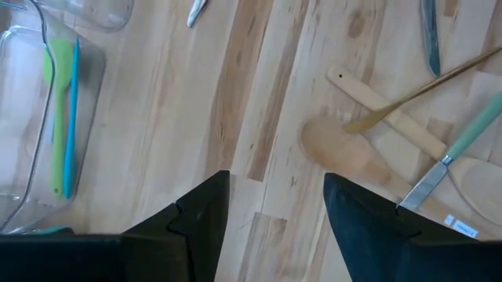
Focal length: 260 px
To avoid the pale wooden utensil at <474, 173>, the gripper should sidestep left.
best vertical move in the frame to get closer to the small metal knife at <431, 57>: up
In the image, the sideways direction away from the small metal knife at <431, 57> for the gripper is left.
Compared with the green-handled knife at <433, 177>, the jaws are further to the left in the image.
